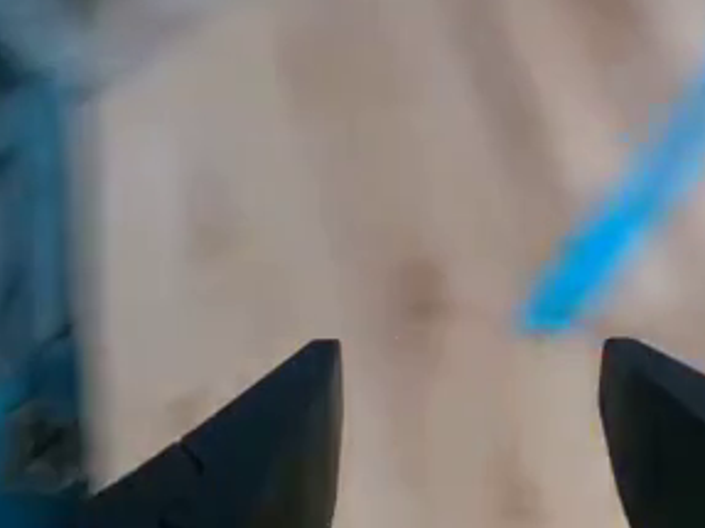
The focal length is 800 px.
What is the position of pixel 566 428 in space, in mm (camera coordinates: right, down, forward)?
(83, 64, 306)

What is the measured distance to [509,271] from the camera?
33.9 centimetres

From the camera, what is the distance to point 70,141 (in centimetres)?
62.2

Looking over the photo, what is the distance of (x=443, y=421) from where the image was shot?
0.34 metres

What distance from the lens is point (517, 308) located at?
13.09 inches

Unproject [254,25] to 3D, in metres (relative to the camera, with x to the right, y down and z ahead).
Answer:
(-0.061, -0.151, 0.503)

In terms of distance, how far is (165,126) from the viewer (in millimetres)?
541

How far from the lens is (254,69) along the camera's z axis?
1.613 feet

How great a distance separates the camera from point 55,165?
0.63 metres

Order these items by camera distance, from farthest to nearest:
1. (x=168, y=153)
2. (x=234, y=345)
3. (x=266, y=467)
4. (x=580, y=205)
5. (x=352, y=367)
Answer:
(x=168, y=153), (x=234, y=345), (x=352, y=367), (x=580, y=205), (x=266, y=467)

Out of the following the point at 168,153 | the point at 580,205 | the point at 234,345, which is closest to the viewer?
the point at 580,205

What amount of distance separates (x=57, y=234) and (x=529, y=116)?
0.39m

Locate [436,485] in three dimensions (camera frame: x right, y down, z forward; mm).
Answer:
(36, 93, 338)

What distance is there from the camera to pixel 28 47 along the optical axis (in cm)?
66.7

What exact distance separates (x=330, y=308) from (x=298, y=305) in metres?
0.02

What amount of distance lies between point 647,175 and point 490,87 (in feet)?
0.31

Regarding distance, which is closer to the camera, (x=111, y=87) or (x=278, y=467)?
(x=278, y=467)

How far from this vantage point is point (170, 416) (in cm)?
46.2

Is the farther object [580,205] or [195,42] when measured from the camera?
[195,42]

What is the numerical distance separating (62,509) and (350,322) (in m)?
0.23

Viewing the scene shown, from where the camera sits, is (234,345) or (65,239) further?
(65,239)

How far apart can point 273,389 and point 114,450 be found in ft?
1.41
